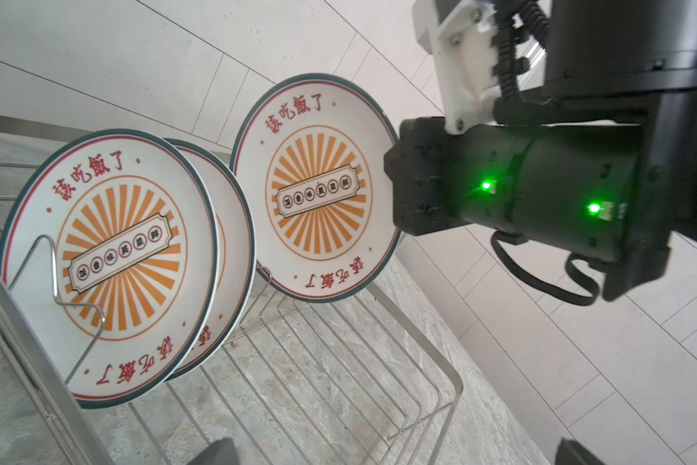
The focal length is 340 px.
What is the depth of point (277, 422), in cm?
33.5
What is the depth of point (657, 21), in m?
0.112
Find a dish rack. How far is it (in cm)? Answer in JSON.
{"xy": [329, 388], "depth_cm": 42.1}
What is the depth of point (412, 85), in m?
0.675
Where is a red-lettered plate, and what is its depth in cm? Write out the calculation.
Location: (117, 199)
Endpoints: (55, 153), (181, 360)
Apparent size = sqrt((181 - 55)^2 + (360 - 153)^2) = 242 px
Real size ≈ 17.8 cm
Depth = focal length * real size / apparent size = 340 * 17.8 / 242 = 25.0 cm
